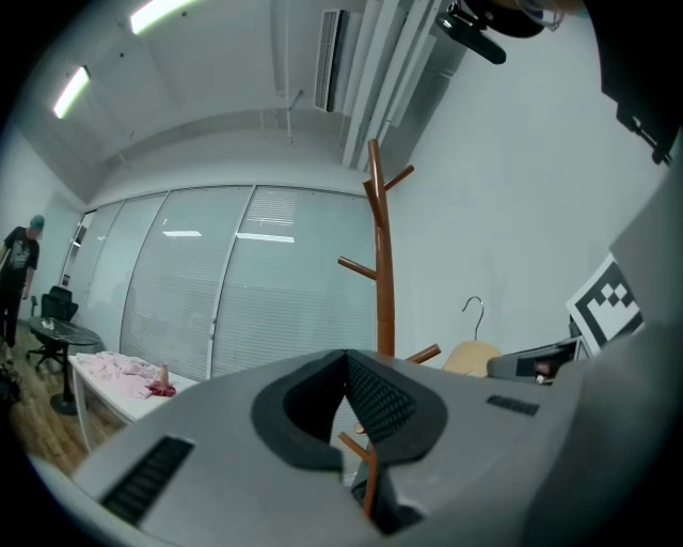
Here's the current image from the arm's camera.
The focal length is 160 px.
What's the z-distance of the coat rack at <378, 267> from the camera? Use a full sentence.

From where the picture was taken, the coat rack at <378, 267> is about 29.5 cm away.

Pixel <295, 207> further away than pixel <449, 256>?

Yep

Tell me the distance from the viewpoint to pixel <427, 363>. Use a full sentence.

The distance between the camera and pixel <427, 363> comes out to 83.0 cm.

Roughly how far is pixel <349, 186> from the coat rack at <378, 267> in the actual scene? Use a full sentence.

Going straight from pixel <349, 186> to the coat rack at <378, 267> covers 129.8 cm.

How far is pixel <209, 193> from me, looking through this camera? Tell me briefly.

Pixel <209, 193> is at a depth of 112.6 cm.

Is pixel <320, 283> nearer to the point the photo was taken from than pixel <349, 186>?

Yep

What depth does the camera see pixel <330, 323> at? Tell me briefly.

Pixel <330, 323> is at a depth of 95.8 cm.

